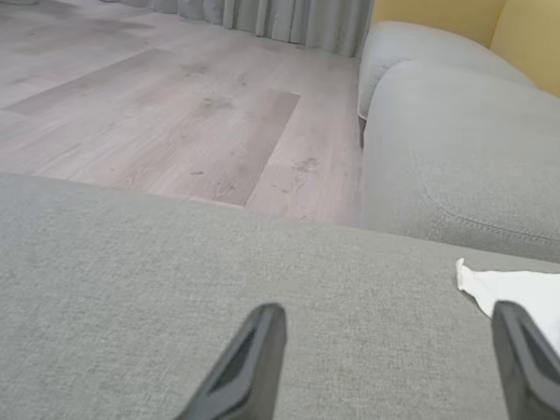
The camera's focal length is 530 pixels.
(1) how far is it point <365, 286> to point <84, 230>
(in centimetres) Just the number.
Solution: 17.4
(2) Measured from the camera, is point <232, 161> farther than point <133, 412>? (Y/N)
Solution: Y
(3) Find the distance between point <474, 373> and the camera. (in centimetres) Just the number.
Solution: 25.3
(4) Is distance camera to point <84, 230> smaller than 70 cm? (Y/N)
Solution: Y
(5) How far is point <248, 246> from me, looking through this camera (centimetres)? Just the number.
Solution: 35.4
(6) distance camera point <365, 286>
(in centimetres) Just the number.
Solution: 32.1
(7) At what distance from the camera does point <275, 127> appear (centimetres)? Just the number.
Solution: 187.1
